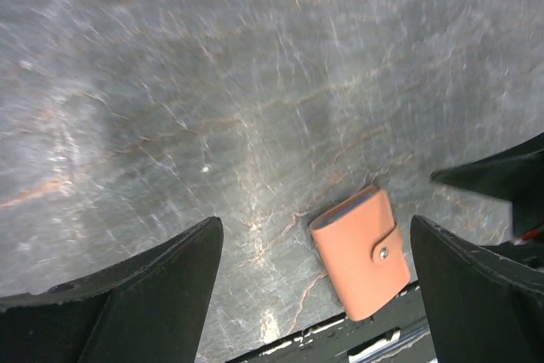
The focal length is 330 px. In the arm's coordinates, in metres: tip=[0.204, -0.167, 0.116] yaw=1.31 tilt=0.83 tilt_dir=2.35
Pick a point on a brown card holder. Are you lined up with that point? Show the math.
Brown card holder: pixel (355, 231)
Where the gripper would land if lowered straight down: (246, 183)
Offset right in the picture: about 0.085 m
Offset up in the picture: about -0.046 m
Picture right, in the arm's axes = (cos(yaw), sin(yaw)) = (cos(1.31), sin(1.31)) = (0.258, 0.966)
Picture up, in the arm's axes = (-sin(yaw), cos(yaw)) = (-0.966, 0.258)
Move = offset right * picture right + offset up * picture up = 0.085 * (0.258, 0.966) + (-0.046) * (-0.966, 0.258) = (0.066, 0.070) m
New position = tip + move = (0.204, -0.167) + (0.066, 0.070) = (0.270, -0.097) m
Distance to move = sqrt(0.066^2 + 0.070^2) = 0.096 m
Lined up (within 0.02 m)? 0.096 >= 0.02, so no
